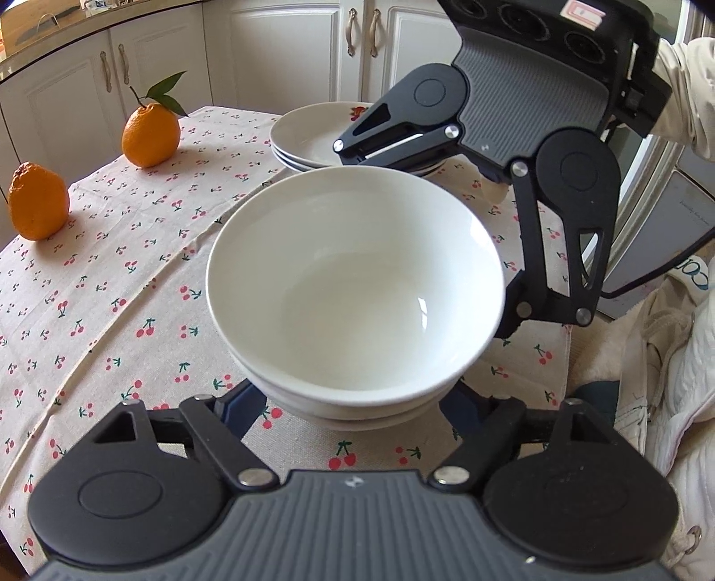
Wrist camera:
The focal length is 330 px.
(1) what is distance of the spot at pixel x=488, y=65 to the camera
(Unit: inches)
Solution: 5.0 in.
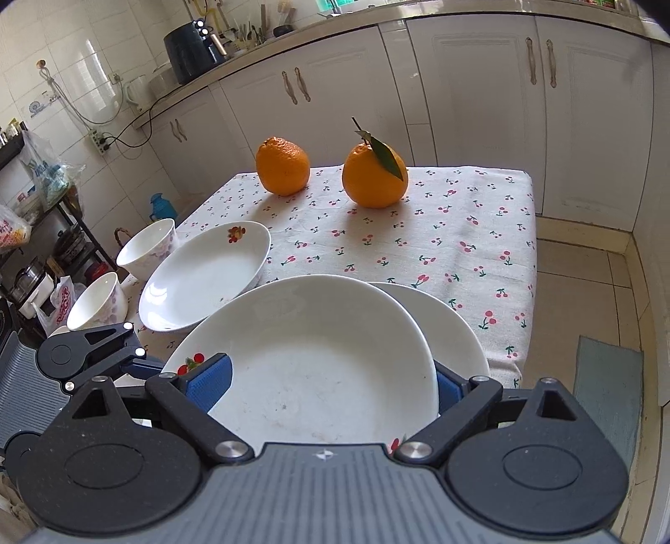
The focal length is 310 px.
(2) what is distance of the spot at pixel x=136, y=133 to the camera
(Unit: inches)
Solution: 59.9 in.
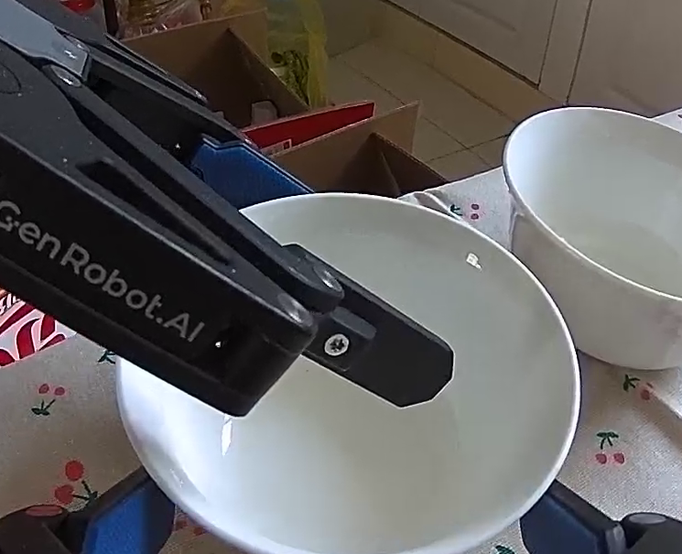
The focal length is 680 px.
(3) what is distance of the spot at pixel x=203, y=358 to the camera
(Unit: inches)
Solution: 3.5 in.
